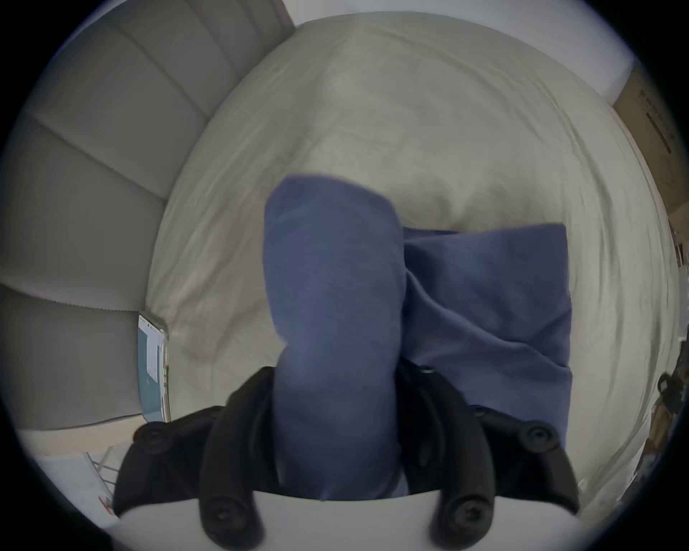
Operator: Which is nearer to the camera, would you say: the point at (414, 226) or the point at (257, 228)?
Robot: the point at (414, 226)
Operator: Could you tell me how far apart the point at (252, 212) and the point at (270, 119) really are?
Robot: 13.4 cm
Operator: Depth of the point at (430, 176) from the viewer?
Robot: 13.9 cm
Operator: I need to know which is nearer the camera, the point at (340, 165) or the point at (196, 171).
Robot: the point at (340, 165)
Operator: how far is the point at (430, 176) from the point at (196, 171) in real life
Robot: 28.4 cm
Operator: Please report the distance between the lens and the point at (270, 119).
Robot: 18.8 cm
